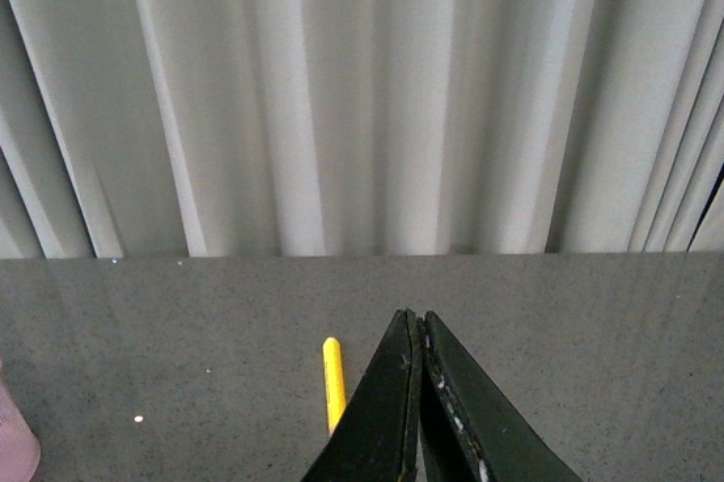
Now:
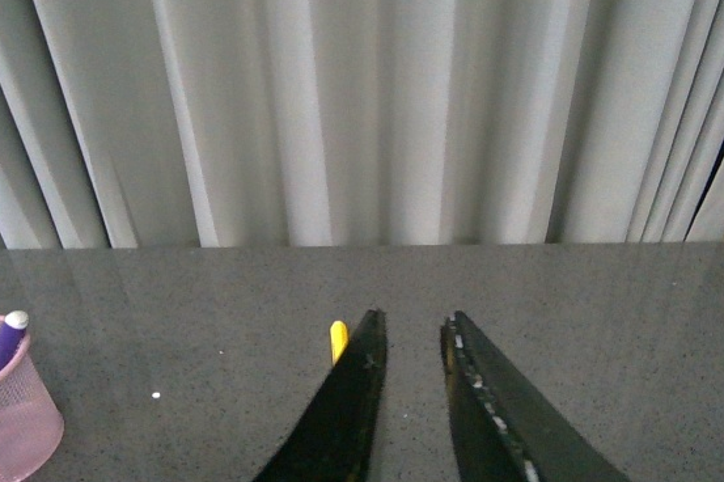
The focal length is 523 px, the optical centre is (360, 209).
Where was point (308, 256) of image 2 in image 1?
[300, 266]
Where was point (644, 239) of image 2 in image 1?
[647, 249]
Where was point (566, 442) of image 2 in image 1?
on the gripper
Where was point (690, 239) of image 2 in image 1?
[694, 249]
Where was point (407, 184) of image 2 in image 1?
[403, 192]
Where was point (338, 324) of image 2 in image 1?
[331, 340]
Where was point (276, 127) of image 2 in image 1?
[267, 133]
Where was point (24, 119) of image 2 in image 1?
[1, 125]
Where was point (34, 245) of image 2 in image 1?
[15, 255]
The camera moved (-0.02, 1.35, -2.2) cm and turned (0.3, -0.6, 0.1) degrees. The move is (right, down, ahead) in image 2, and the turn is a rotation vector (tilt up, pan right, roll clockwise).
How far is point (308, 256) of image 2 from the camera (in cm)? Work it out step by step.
Same point in image 1: (300, 266)
Lens distortion: small
Corrected for the turn = (300, 266) rotated by (-0.3, 0.6, -0.1) degrees = (306, 269)
Parallax in y = 269 − 256 = 13 px
Pixels from centre = 269 − 209 = 60 px
Depth = (focal length × move down − pixels from centre × move ahead) ÷ parallax = (523 × 1.35 − 60 × (-2.2)) ÷ 13 = (706.05 − (-132)) ÷ 13 = 838.05 ÷ 13 = 64.5 cm
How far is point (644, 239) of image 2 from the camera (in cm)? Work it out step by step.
Same point in image 1: (647, 249)
Lens distortion: small
Corrected for the turn = (647, 249) rotated by (-0.3, 0.6, -0.1) degrees = (654, 251)
Parallax in y = 251 − 239 = 12 px
Pixels from centre = 251 − 209 = 42 px
Depth = (focal length × move down − pixels from centre × move ahead) ÷ parallax = (523 × 1.35 − 42 × (-2.2)) ÷ 12 = (706.05 − (-92.4)) ÷ 12 = 798.45 ÷ 12 = 66.5 cm
